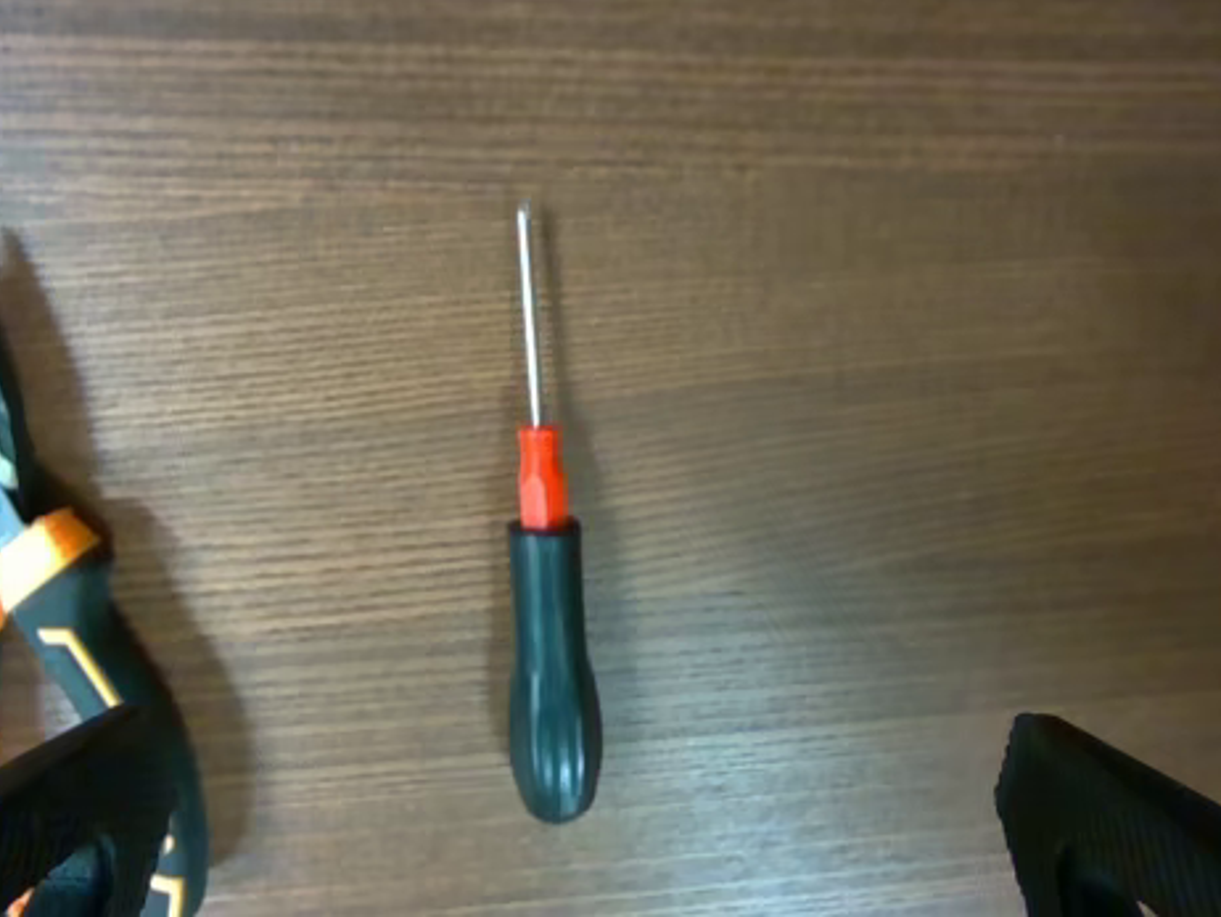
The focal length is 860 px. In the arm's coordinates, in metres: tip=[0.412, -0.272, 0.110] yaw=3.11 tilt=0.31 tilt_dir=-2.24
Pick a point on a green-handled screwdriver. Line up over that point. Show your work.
Green-handled screwdriver: at (556, 704)
Spot straight below the gripper: (495, 494)
Gap right in the picture ≈ 0.013 m
Gap up in the picture ≈ -0.048 m
Picture right, in the arm's axes = (cos(yaw), sin(yaw)) = (cos(3.11), sin(3.11)) = (-1.000, 0.032)
Picture up, in the arm's axes = (-sin(yaw), cos(yaw)) = (-0.032, -1.000)
Move = gap right * picture right + gap up * picture up = 0.013 * (-1.000, 0.032) + (-0.048) * (-0.032, -1.000) = (-0.011, 0.048) m
New position = tip + move = (0.412, -0.272) + (-0.011, 0.048) = (0.401, -0.224) m
Distance to move = sqrt((-0.011)^2 + 0.048^2) = 0.049 m
Lined up before the move (within 0.02 m)? 0.049 >= 0.02, so no
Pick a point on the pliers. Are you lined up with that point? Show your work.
Pliers: at (9, 564)
Spot straight below the gripper: (495, 494)
Gap right in the picture ≈ -0.104 m
Gap up in the picture ≈ -0.007 m
Picture right, in the arm's axes = (cos(yaw), sin(yaw)) = (cos(3.11), sin(3.11)) = (-1.000, 0.032)
Picture up, in the arm's axes = (-sin(yaw), cos(yaw)) = (-0.032, -1.000)
Move = gap right * picture right + gap up * picture up = -0.104 * (-1.000, 0.032) + (-0.007) * (-0.032, -1.000) = (0.104, 0.004) m
New position = tip + move = (0.412, -0.272) + (0.104, 0.004) = (0.516, -0.268) m
Distance to move = sqrt(0.104^2 + 0.004^2) = 0.104 m
Lined up (within 0.02 m)? 0.104 >= 0.02, so no
